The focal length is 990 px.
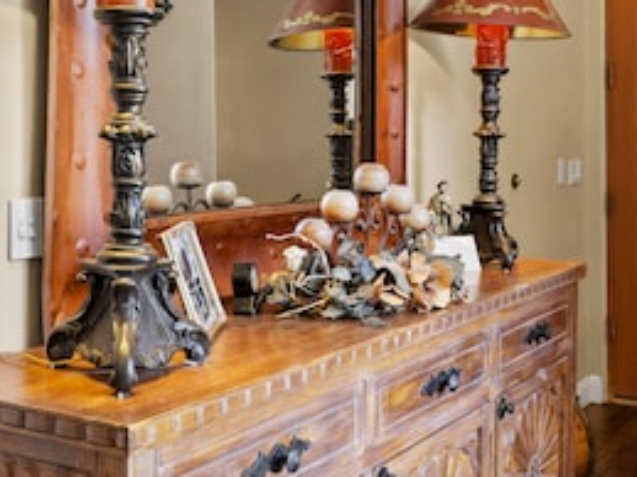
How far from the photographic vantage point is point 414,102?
130 inches

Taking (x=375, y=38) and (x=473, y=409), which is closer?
(x=473, y=409)

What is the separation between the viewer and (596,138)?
4845mm

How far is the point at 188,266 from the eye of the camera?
205cm

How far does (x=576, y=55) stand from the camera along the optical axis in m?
4.70

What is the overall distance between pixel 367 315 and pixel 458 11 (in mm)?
1244

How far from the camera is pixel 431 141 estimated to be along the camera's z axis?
3.42 metres

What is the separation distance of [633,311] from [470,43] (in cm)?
189

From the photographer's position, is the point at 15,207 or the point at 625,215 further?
the point at 625,215

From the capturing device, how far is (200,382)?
1.63m

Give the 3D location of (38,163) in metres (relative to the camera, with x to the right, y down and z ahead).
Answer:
(-0.54, -0.15, 1.92)

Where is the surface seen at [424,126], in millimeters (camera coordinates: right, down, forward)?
(362, -383, 3369)

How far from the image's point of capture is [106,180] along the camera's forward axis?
2.00m

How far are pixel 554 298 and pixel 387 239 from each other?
53 cm

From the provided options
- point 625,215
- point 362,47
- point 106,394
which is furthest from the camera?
point 625,215

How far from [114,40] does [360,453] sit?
93 centimetres

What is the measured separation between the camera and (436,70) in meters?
3.44

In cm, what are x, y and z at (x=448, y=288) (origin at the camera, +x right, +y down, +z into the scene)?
(31, 12, 234)

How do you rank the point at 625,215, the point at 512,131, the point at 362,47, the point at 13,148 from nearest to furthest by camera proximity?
1. the point at 13,148
2. the point at 362,47
3. the point at 512,131
4. the point at 625,215

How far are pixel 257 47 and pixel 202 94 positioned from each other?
0.26 meters

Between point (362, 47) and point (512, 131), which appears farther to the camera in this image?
point (512, 131)

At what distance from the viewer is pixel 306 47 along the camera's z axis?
2.68 m

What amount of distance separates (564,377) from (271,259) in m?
1.04
